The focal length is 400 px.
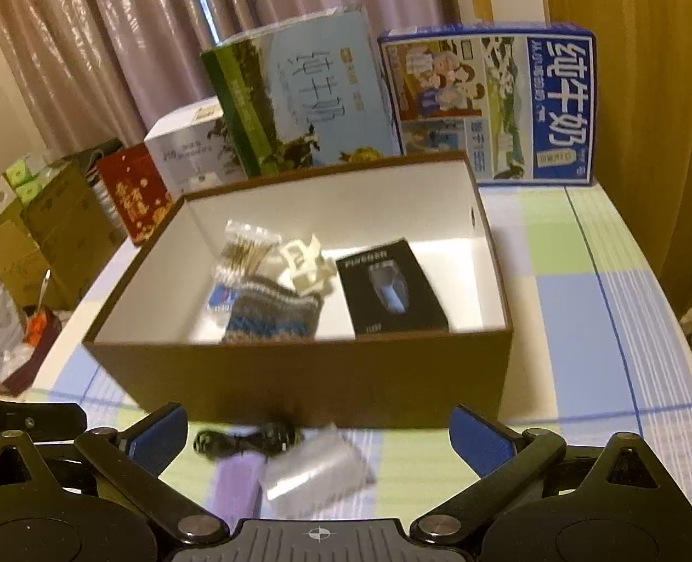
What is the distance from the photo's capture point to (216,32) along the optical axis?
3.828ft

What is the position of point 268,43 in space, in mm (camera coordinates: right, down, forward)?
(-85, -280, 415)

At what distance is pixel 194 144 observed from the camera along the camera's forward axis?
514mm

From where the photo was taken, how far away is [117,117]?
1.34 meters

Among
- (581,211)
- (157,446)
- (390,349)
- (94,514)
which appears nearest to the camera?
(94,514)

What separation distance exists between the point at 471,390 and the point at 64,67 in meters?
1.88

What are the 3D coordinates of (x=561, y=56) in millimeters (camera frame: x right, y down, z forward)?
(269, -280, 399)

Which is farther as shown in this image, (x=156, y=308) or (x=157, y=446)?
(x=156, y=308)

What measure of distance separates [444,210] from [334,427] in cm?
26.5

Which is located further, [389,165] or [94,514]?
[389,165]

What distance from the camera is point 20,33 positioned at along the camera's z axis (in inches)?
43.83

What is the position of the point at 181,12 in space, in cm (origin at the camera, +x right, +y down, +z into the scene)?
(-55.0, -95.6, 112.6)

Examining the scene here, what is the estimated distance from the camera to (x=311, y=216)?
0.47 metres

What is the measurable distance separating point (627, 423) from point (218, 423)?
0.36 meters

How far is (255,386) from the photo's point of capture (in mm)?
294

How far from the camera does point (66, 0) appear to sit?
1014 mm

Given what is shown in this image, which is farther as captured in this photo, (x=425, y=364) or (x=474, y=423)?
(x=425, y=364)

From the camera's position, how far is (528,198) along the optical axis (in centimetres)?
51.6

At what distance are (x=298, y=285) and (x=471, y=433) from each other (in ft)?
1.10

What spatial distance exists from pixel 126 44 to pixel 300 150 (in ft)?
4.02

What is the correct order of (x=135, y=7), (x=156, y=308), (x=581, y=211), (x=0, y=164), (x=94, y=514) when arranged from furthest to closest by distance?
(x=0, y=164)
(x=135, y=7)
(x=581, y=211)
(x=156, y=308)
(x=94, y=514)

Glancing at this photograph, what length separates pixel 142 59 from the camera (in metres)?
1.23

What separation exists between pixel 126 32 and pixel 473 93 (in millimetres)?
1360
